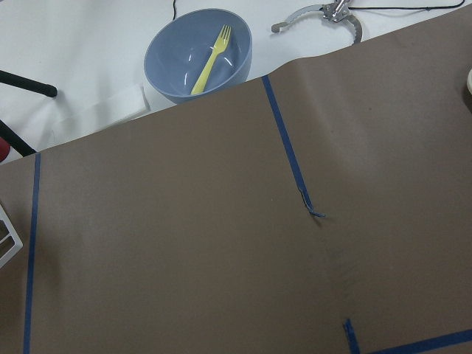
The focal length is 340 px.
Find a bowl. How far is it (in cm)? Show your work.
Pixel: (178, 54)
Edge pixels: (144, 71), (250, 36)
Size in the image = sqrt((250 - 144)^2 + (71 - 36)^2) = 112 px
Actual size: about 19.4 cm
Depth = focal length * actual size / size in the image = 340 * 19.4 / 112 = 58.9 cm
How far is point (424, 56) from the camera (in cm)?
47.3
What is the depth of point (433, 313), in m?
0.35
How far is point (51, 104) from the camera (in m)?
0.76
